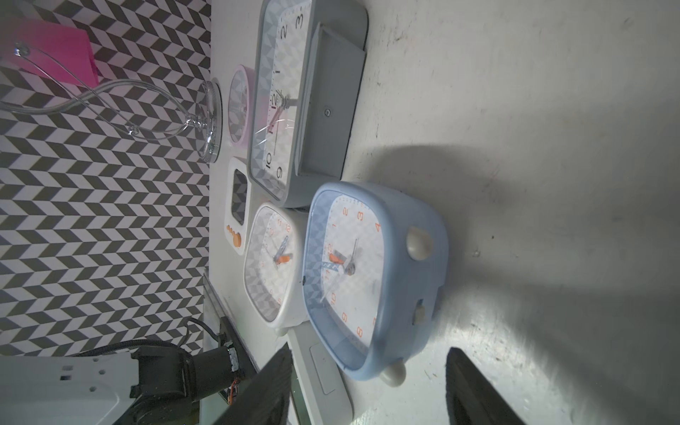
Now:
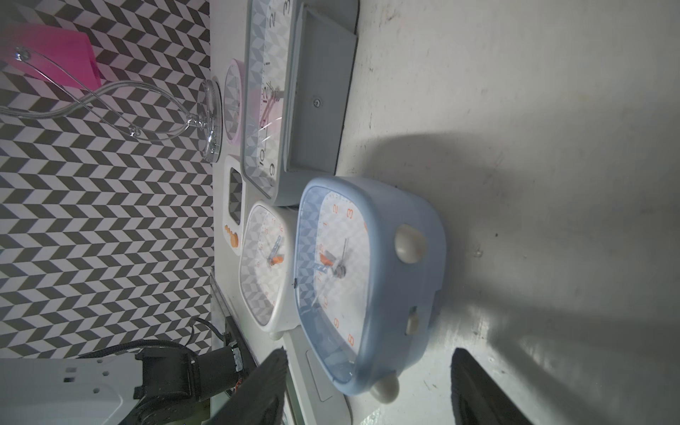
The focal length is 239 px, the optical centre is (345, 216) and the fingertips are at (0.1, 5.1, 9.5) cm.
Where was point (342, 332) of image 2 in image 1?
[350, 325]
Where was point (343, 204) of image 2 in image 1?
[354, 207]
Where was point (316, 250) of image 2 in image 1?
[324, 250]
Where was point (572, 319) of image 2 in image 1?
[558, 310]
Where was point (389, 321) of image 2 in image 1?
[398, 312]
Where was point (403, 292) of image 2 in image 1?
[411, 287]
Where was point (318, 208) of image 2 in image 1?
[327, 210]
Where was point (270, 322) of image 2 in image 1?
[277, 318]
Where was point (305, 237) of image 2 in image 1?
[312, 239]
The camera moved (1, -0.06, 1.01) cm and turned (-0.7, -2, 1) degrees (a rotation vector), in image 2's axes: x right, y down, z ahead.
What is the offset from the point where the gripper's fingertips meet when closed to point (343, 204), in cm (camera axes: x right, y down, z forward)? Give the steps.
Same point in image 1: (354, 207)
Lens distortion: small
Without the rotation = (354, 207) rotated by (0.7, 2, -1) degrees = (362, 204)
Parallax in x = 362 - 343 = 19 px
Pixels from centre = 362 - 345 = 17 px
Depth = (focal length * move right - pixels from centre * move ahead) / parallax = (239 * 1 - 17 * 1.01) / 19 = (239 - 17.17) / 19 = 221.83 / 19 = 11.7 cm
Right of the camera = (x - centre x) * depth / focal length = (343 - 345) * 11.7 / 239 = -0.1 cm
Down from the camera = (y - centre y) * depth / focal length = (204 - 216) * 11.7 / 239 = -0.6 cm
Offset = (right, down, depth) - fingertips = (-0.1, -0.6, 11.7) - (0.1, 5.1, 9.5) = (-0.2, -5.7, 2.2) cm
Between the fingers? no
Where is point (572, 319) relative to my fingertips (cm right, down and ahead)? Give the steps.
Same point in image 1: (558, 310)
Lens distortion: small
Without the rotation = (558, 310) rotated by (0.7, 2, -1) degrees = (574, 306)
Parallax in y = 306 - 319 = -13 px
Pixels from centre = 306 - 216 = 90 px
Depth = (focal length * move down - pixels from centre * move ahead) / parallax = (239 * (-0.06) - 90 * 1.01) / (-13) = (-14.34 - 90.9) / (-13) = -105.24 / (-13) = 8.1 cm
Right of the camera ~ 7.7 cm
Down from the camera ~ 3.3 cm
Offset = (right, down, depth) - fingertips = (7.7, 3.3, 8.1) - (0.1, 5.1, 9.5) = (7.6, -1.8, -1.4) cm
Between the fingers? no
